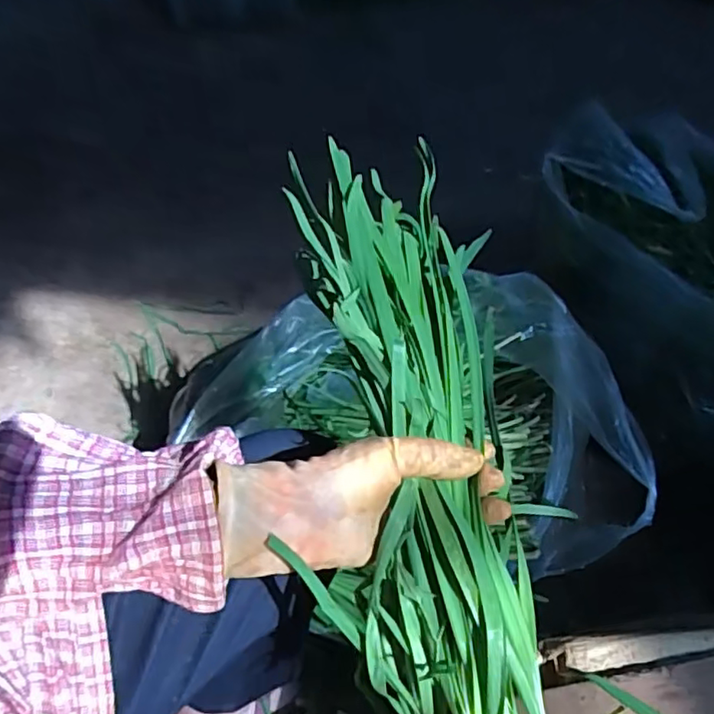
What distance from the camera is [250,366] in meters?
0.78

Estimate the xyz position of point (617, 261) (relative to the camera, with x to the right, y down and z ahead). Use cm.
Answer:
(33.7, -12.0, 78.3)

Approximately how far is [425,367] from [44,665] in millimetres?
300

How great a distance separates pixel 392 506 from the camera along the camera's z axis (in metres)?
0.36

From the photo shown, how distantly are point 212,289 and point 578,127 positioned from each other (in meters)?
0.72

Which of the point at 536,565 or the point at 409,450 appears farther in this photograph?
the point at 536,565

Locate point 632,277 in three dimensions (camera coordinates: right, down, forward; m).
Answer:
(0.352, -0.098, 0.770)

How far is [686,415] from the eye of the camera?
0.79 m

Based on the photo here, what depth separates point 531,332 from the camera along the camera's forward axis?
71.2 centimetres

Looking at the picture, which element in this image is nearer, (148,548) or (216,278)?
(148,548)

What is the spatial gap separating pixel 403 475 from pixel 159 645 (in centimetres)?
22.4

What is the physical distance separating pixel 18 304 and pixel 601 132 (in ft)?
3.48

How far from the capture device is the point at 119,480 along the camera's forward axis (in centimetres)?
34.3

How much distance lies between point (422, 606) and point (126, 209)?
147.7cm

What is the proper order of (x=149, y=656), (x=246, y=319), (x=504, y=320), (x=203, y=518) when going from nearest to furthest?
(x=203, y=518)
(x=149, y=656)
(x=504, y=320)
(x=246, y=319)

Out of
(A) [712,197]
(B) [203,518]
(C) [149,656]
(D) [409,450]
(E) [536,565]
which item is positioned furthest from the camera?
(A) [712,197]

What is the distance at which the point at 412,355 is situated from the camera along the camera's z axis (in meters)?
0.40

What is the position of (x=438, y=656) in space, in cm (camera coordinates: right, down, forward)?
(4.6, 17.2, 32.4)

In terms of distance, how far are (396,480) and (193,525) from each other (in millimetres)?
114

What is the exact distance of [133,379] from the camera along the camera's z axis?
111.6 cm

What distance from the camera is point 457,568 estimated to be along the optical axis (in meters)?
0.33

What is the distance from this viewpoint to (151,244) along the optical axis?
129.4cm

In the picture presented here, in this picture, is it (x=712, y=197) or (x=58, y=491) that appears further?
(x=712, y=197)
